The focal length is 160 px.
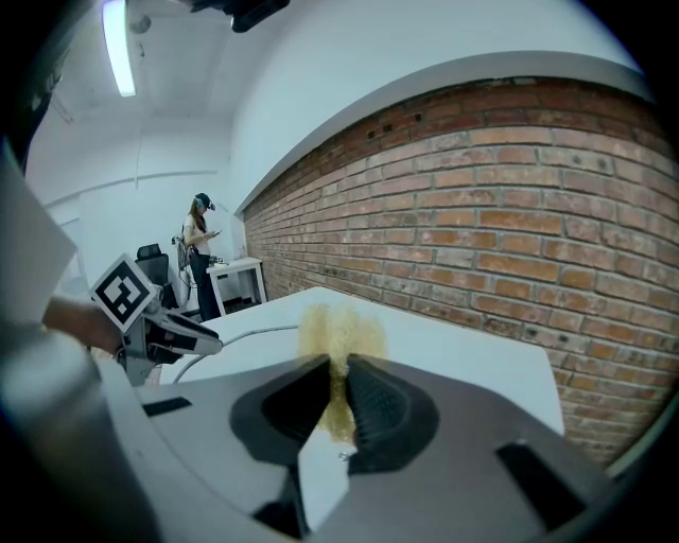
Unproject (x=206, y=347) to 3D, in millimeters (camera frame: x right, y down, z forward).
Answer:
(-190, 103, 178)

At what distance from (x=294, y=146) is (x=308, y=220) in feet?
1.299

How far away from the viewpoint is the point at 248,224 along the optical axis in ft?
6.275

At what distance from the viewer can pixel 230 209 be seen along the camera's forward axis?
203.7cm

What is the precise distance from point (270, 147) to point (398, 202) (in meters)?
0.909

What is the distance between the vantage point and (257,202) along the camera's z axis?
59.80 inches

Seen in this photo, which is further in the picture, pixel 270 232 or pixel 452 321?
pixel 270 232

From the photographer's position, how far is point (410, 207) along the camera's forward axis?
478mm

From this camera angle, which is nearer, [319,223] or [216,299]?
[319,223]

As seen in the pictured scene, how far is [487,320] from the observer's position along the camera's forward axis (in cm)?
36.2

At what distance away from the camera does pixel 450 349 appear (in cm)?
28.1

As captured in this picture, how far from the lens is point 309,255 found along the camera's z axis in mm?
956

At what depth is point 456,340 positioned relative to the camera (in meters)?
0.301

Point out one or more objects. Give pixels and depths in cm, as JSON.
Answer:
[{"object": "sponge", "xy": [337, 337], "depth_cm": 11.3}]

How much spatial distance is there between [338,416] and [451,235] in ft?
1.627

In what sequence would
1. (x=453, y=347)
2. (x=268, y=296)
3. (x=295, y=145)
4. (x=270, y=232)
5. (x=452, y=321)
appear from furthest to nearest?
(x=268, y=296) → (x=270, y=232) → (x=295, y=145) → (x=452, y=321) → (x=453, y=347)

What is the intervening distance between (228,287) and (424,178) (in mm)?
2723

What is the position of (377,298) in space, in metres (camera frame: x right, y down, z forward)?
(0.152, 0.098, 0.651)
